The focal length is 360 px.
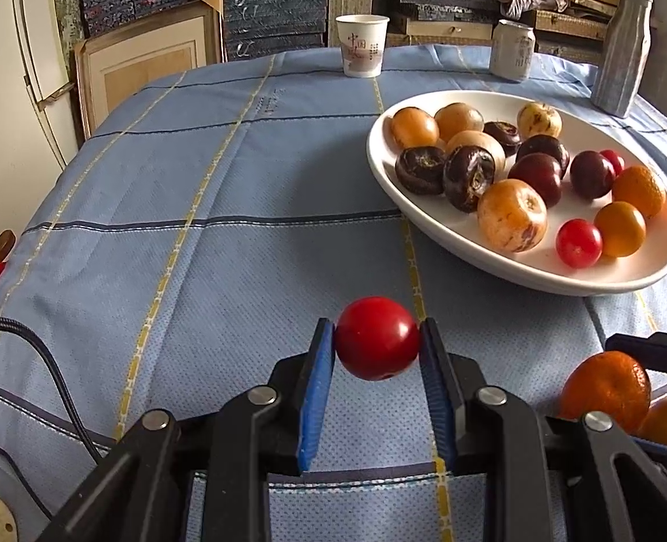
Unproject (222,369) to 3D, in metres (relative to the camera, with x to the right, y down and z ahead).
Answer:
(-0.058, 0.051, 0.172)

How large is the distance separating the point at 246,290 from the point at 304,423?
0.447ft

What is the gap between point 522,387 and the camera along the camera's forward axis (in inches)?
5.92

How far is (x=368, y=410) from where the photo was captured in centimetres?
15.4

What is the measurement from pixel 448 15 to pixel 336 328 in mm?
1362

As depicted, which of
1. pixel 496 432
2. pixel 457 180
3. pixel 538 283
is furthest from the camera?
pixel 457 180

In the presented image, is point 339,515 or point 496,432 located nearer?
point 496,432

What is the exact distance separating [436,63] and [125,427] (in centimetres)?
58.1

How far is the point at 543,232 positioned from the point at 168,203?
0.272 metres

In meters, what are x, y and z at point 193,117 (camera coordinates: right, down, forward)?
(-0.174, -0.179, 0.376)

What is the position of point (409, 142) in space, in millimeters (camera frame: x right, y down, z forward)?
(56, -97, 252)

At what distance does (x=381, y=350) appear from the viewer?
0.362ft

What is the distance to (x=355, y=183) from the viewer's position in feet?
0.867

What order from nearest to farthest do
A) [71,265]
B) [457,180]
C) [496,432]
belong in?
[496,432], [457,180], [71,265]

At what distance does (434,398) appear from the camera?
0.290 ft

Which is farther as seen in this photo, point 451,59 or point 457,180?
point 451,59

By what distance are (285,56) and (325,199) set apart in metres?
0.393

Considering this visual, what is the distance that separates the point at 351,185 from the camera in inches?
10.37

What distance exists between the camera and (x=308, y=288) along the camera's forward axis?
20.3 centimetres

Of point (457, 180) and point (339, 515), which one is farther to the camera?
point (457, 180)

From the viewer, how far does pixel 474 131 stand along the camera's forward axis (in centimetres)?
23.6

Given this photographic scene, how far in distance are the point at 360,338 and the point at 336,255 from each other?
4.32 inches

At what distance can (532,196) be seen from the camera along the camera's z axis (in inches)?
6.90
